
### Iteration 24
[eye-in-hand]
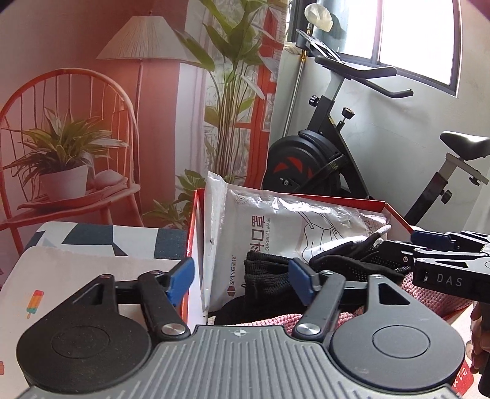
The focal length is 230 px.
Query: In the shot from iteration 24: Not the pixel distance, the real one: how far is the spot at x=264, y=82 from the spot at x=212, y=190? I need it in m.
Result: 0.625

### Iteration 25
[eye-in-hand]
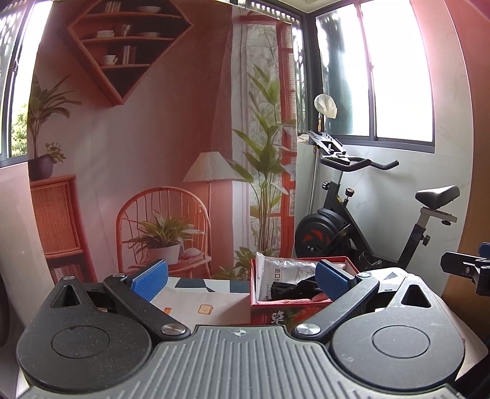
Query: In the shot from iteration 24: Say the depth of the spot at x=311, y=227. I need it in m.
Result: 0.283
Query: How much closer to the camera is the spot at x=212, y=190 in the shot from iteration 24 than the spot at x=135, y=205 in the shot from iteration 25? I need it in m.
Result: 0.563
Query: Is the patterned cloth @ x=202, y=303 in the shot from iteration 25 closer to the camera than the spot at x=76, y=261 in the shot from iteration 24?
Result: Nope.
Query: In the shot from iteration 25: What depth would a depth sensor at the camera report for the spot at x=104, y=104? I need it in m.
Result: 0.671
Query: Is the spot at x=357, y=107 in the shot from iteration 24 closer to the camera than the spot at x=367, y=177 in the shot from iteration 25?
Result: Yep.
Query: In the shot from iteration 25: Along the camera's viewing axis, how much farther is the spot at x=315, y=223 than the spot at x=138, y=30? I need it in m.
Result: 0.797
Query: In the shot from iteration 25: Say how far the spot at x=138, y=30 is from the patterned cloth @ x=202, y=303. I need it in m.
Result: 1.045
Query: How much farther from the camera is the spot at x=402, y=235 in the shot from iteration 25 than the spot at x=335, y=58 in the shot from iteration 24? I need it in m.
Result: 0.316
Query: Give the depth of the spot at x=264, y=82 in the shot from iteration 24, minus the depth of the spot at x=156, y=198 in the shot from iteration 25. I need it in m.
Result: -0.147
